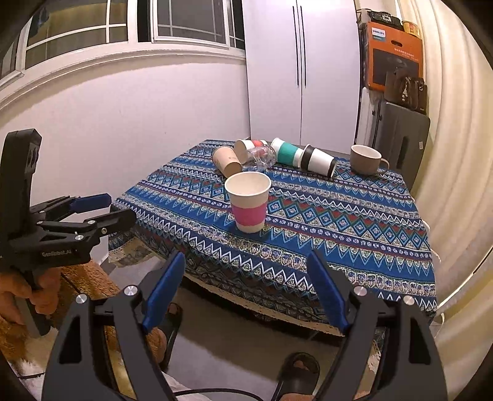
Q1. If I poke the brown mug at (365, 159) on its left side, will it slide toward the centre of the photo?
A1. no

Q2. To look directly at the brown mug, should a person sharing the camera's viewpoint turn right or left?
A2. right

